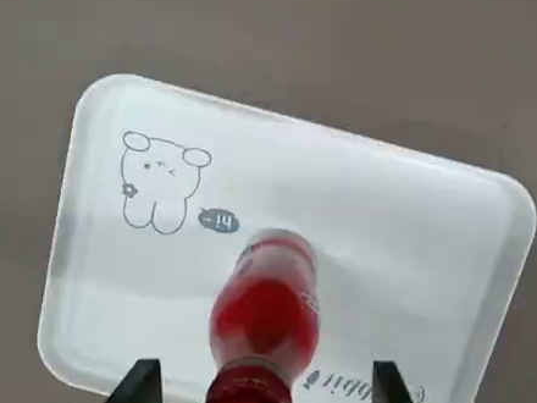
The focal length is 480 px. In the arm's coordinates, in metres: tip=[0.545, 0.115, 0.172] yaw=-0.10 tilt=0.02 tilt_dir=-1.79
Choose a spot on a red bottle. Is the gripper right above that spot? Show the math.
Red bottle: pixel (265, 313)
Where the gripper would land: (268, 376)
Error right in the picture ~ -0.004 m
Error up in the picture ~ 0.009 m
Picture right, in the arm's axes = (cos(yaw), sin(yaw)) = (cos(-0.10), sin(-0.10)) = (0.995, -0.100)
Picture up, in the arm's axes = (-sin(yaw), cos(yaw)) = (0.100, 0.995)
Move = error right * picture right + error up * picture up = -0.004 * (0.995, -0.100) + 0.009 * (0.100, 0.995) = (-0.003, 0.009) m
Target = tip + move = (0.545, 0.115) + (-0.003, 0.009) = (0.542, 0.124) m
Distance to move = sqrt((-0.003)**2 + 0.009**2) = 0.009 m
Lined up (within 0.02 m)? 0.009 < 0.02, so yes
